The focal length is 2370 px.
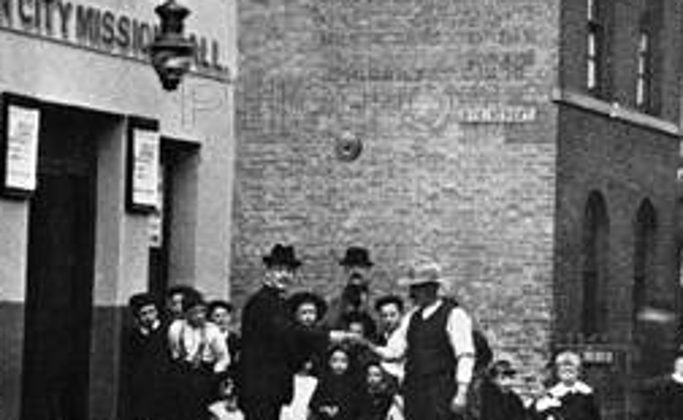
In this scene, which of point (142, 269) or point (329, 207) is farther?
point (329, 207)

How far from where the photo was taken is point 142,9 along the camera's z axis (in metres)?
17.9

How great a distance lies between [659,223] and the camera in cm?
3046

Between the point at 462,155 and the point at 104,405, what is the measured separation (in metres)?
10.3

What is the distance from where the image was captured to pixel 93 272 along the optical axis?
17542mm

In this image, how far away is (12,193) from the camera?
1621 cm

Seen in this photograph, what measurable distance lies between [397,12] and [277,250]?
11.4 m

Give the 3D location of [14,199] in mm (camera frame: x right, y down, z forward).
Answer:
(-2227, -76, 16308)

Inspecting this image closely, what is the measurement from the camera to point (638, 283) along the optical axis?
3023 centimetres

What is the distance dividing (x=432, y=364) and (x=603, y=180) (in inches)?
495

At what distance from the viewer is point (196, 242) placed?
18.7m

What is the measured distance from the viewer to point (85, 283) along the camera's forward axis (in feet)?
57.5

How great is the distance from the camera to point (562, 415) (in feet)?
55.1

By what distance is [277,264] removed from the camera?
53.5 feet

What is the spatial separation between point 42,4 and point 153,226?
2521 millimetres

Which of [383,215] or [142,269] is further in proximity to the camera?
[383,215]

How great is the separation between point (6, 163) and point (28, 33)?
950 millimetres

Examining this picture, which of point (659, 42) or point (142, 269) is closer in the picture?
point (142, 269)

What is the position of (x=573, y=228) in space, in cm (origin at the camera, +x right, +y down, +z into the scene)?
(267, 22, 2722)

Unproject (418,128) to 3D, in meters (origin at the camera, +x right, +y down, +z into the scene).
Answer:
(0.89, -0.94, 27.35)

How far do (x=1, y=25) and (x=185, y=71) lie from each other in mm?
2171
